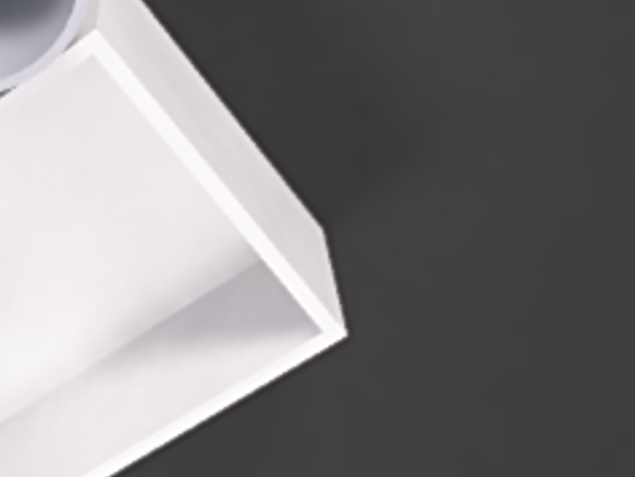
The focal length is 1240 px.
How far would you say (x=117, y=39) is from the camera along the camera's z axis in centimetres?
33.8

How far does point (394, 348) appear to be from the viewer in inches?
18.48

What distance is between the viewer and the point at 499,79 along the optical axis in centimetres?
41.8

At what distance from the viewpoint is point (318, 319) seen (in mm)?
381

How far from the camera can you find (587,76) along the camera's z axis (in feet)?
1.382
